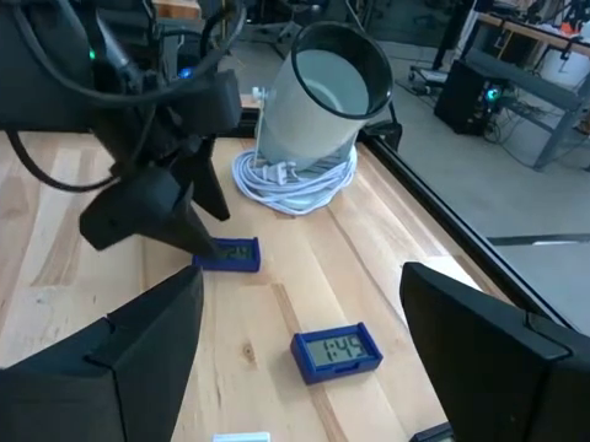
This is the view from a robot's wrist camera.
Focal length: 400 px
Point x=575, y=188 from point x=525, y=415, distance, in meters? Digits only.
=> 3.47
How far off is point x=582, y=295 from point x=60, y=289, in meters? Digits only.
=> 2.24
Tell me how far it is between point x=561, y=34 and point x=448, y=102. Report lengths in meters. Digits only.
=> 0.85
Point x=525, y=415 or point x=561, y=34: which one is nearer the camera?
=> point x=525, y=415
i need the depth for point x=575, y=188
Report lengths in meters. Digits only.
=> 2.93
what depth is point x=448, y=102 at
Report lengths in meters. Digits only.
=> 3.42
